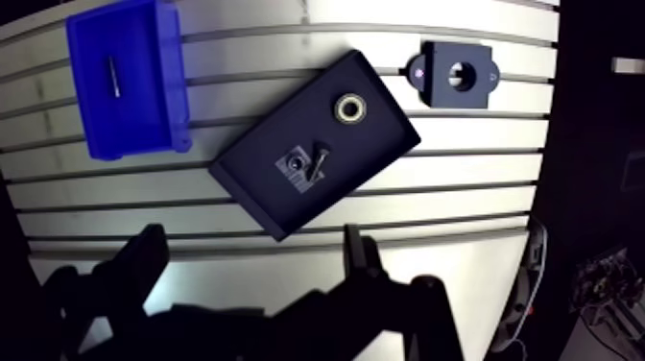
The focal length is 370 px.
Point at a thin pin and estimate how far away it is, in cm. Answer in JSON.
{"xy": [110, 60], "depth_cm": 34.9}
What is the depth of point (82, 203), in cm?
43.2
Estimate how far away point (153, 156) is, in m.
0.414
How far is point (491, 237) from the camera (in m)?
0.495
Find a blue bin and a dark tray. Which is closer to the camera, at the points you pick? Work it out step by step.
Blue bin: pixel (124, 36), depth ~ 34.5 cm
Dark tray: pixel (283, 200), depth ~ 44.5 cm
Compare the depths: 34.5 < 44.5
Closer to the camera: blue bin
